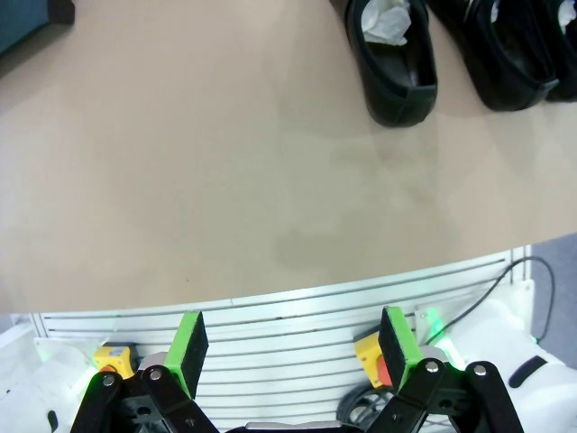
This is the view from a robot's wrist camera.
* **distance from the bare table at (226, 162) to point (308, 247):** 13.0 cm.
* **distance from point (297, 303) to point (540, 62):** 47.1 cm.
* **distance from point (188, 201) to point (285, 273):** 13.7 cm.
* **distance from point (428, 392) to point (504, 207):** 34.4 cm.
